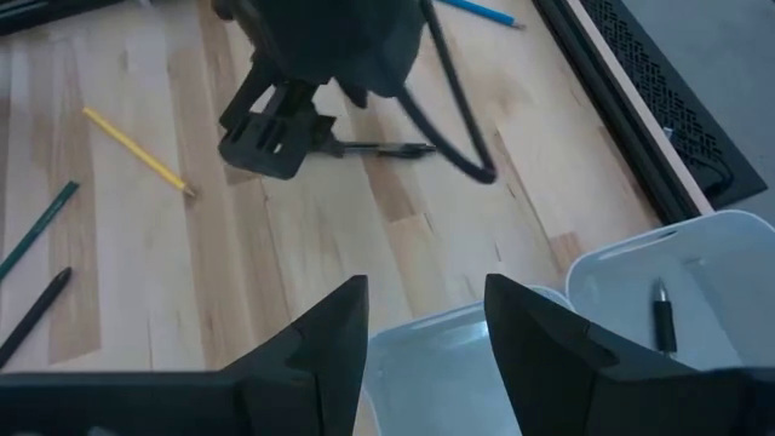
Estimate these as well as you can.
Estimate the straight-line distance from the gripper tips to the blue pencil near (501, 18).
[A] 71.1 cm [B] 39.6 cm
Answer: [B] 39.6 cm
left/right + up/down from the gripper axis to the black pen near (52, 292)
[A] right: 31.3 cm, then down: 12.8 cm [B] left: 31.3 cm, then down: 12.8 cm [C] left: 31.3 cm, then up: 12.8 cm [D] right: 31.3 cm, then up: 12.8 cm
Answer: [B] left: 31.3 cm, then down: 12.8 cm
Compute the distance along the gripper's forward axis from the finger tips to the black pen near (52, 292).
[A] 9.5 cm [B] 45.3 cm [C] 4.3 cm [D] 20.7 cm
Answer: [D] 20.7 cm
